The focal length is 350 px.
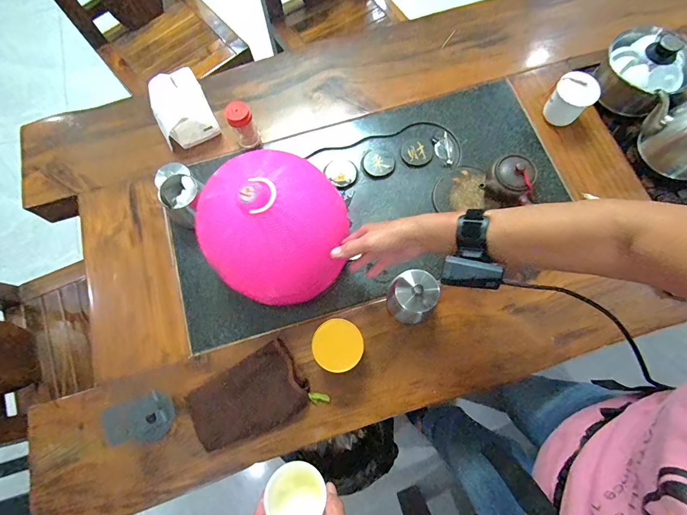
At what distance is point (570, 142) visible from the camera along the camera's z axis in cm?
72.3

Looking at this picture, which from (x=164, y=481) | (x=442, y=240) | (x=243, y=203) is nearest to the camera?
(x=442, y=240)

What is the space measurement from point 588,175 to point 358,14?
0.97 m

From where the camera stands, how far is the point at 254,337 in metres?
0.62

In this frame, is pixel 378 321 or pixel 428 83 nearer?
pixel 378 321

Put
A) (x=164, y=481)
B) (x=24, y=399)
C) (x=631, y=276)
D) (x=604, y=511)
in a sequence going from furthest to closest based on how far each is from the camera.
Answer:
(x=24, y=399) > (x=164, y=481) > (x=631, y=276) > (x=604, y=511)

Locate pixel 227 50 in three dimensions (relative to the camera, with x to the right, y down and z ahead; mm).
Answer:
(-412, -730, 1227)

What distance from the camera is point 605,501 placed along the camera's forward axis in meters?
0.27

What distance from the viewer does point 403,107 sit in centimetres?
77.0

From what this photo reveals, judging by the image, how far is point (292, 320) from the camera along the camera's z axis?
25.52 inches

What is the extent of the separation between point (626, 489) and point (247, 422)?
49.7 cm

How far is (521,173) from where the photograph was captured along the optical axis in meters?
0.65

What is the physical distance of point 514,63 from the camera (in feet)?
2.75

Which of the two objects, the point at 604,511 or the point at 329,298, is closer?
the point at 604,511

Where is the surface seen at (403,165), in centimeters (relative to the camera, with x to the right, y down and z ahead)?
(12.7, -19.4, 73.5)

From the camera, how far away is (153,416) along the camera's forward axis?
0.55 meters

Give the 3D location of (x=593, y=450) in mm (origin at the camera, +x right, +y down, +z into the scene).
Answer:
(250, 193, 345)

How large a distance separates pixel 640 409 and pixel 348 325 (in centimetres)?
36.0

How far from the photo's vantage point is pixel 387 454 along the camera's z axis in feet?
2.93

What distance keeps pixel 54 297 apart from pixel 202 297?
2.169 ft

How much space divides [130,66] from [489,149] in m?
1.20

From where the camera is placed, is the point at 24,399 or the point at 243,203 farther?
the point at 24,399

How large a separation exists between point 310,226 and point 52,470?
593 mm
